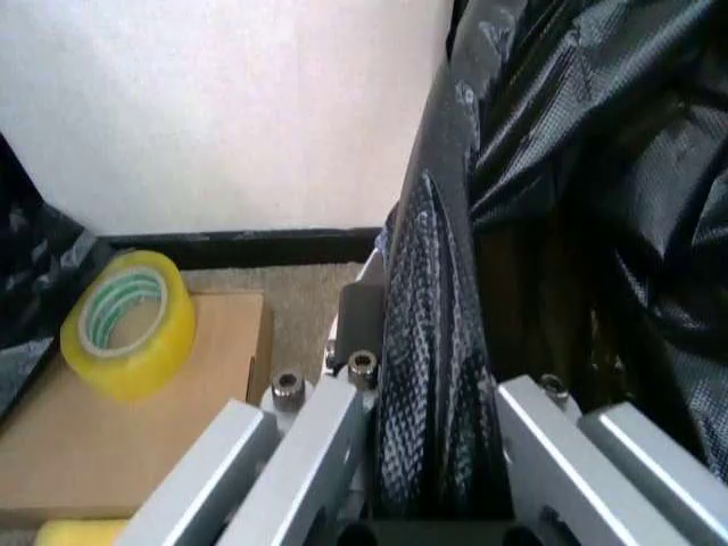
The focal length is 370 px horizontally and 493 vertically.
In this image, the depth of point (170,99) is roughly 0.390 m.
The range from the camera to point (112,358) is 0.357 m.
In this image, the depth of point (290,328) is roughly 0.497 m.
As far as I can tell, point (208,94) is 0.389 m from the camera.
